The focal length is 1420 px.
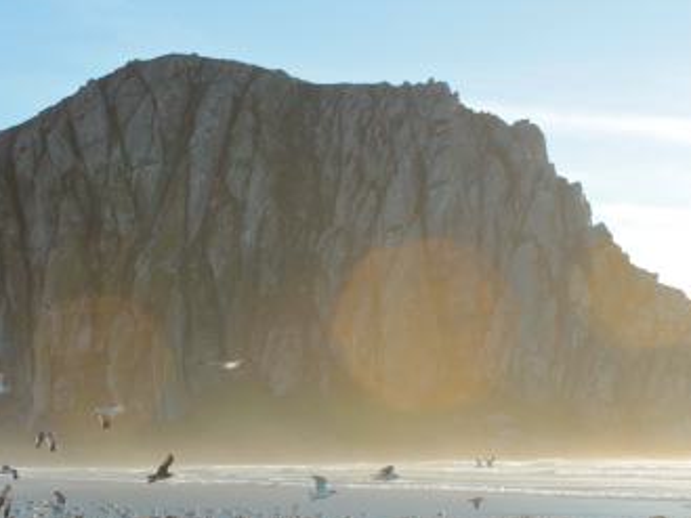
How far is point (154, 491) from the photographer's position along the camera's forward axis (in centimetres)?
6324

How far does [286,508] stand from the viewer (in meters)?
50.5

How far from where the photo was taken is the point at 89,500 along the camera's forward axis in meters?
55.9

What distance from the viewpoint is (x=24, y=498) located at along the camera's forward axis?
187ft

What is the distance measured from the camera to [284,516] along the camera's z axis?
43830 mm

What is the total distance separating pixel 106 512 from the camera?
4534cm

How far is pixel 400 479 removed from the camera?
79443mm
